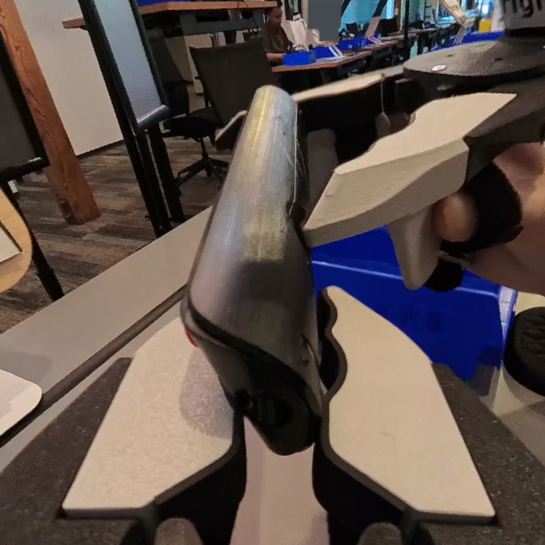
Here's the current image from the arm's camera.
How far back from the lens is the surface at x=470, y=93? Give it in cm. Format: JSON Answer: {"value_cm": 15.2}
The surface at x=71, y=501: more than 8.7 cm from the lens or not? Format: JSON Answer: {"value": false}
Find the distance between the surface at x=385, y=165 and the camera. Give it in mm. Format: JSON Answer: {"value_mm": 119}
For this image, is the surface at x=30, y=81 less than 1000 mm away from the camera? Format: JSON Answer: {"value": false}
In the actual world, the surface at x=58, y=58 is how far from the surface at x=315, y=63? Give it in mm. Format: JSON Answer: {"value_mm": 2855}
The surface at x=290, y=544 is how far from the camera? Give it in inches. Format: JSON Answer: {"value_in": 9.5}
